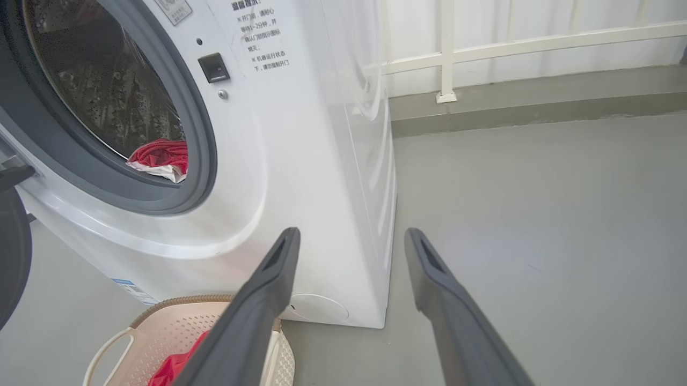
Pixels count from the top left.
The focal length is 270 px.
### Camera-to-spot at [116, 159] range?
40.8 cm from the camera.

### how about the spot at [241, 186], is it farther than 10 cm from the camera
Reply YES or NO.
YES

### How far away from the viewer does the washing machine located at [300, 161] sit?
It's roughly 24.0 cm from the lens.

